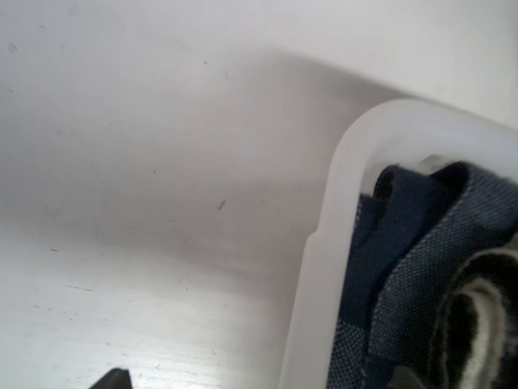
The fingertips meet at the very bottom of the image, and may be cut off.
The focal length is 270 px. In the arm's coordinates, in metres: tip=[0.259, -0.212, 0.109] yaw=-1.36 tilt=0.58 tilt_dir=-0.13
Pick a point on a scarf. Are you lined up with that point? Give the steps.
Scarf: pixel (476, 322)
Where the gripper would land: (233, 310)
Gap right in the image ≈ 0.088 m
Gap up in the image ≈ 0.014 m, ignoring height (the point only appears below the landing spot because of the viewpoint)
Image right, in the arm's axes = (cos(yaw), sin(yaw)) = (cos(-1.36), sin(-1.36)) = (0.209, -0.978)
Image up, in the arm's axes = (-sin(yaw), cos(yaw)) = (0.978, 0.209)
Move = gap right × image right + gap up × image up = 0.088 × (0.209, -0.978) + 0.014 × (0.978, 0.209) = (0.032, -0.083) m
Target = tip + move = (0.259, -0.212) + (0.032, -0.083) = (0.291, -0.295) m
Distance to move = √(0.032² + (-0.083)²) = 0.089 m
Lined up (within 0.02 m)? 0.089 ≥ 0.02, so no
